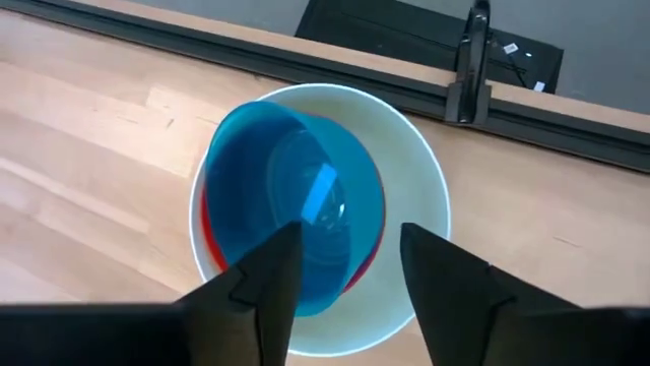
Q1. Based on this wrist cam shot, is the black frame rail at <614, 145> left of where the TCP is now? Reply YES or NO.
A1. NO.

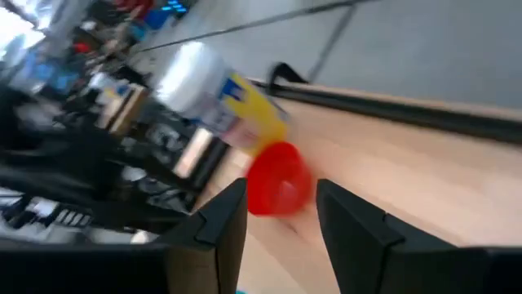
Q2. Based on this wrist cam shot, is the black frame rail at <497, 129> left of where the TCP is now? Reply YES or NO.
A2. NO.

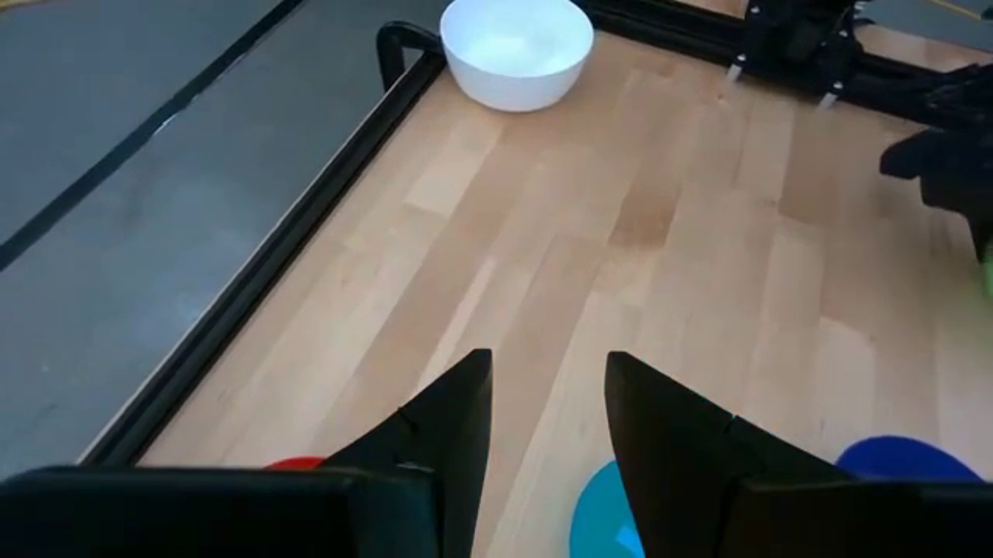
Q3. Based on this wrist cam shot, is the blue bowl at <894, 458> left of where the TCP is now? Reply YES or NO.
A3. NO.

